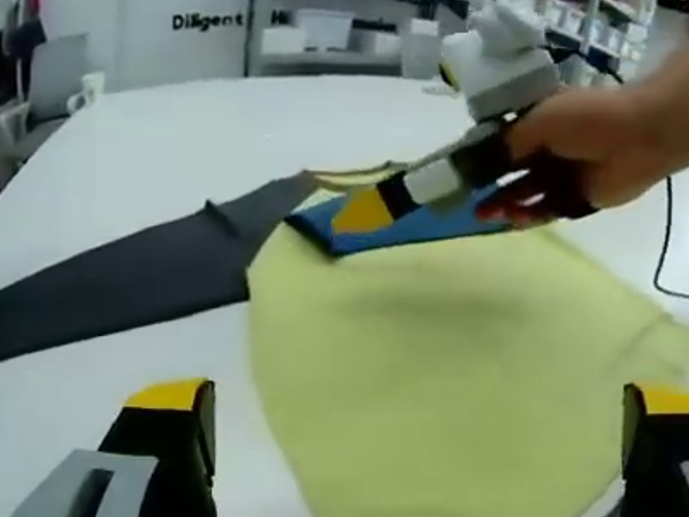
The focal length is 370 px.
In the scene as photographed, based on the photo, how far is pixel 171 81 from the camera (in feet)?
7.224

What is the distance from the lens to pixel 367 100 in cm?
82.9

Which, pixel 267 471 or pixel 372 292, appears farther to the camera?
pixel 372 292

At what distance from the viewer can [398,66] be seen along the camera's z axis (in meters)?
2.293

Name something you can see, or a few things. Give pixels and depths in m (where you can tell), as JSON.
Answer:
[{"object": "table", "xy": [121, 157], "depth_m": 0.478}, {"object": "black cable", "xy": [662, 261]}]

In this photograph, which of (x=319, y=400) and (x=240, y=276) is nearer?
(x=319, y=400)

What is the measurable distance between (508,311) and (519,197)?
3.88 inches

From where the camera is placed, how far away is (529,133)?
0.189m

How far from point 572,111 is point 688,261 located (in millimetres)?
400

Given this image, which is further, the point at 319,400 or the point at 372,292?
the point at 372,292

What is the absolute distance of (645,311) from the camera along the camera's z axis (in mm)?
270

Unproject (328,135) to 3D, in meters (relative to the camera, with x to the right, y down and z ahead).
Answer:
(-0.032, -0.203, 0.586)

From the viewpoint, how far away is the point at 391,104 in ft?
2.690

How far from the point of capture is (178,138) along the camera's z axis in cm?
54.6

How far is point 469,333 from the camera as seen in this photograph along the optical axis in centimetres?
25.8

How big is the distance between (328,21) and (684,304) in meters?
2.446

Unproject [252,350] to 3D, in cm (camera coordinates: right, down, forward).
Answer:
(-6.4, 6.2, 23.7)

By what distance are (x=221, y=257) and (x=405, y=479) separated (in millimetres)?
229
